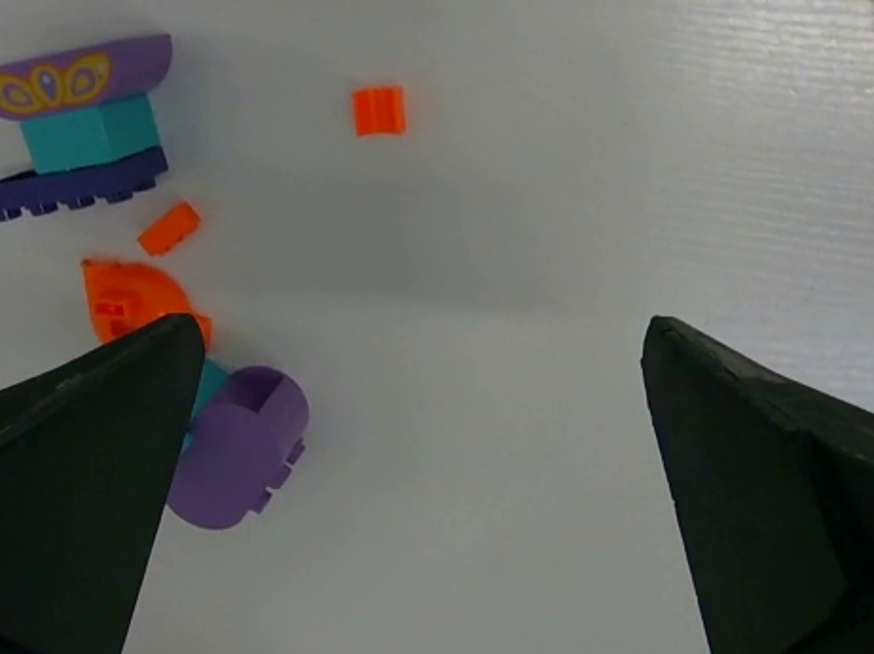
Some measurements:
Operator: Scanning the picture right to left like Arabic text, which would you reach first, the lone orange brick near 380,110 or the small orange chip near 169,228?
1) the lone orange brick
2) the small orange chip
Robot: 1)
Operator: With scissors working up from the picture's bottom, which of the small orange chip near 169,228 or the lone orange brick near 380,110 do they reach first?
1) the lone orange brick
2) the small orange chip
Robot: 2)
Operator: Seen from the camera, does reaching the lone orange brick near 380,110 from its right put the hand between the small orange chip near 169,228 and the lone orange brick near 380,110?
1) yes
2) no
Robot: 2)
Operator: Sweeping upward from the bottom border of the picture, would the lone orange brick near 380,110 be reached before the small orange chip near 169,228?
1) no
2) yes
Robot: 1)
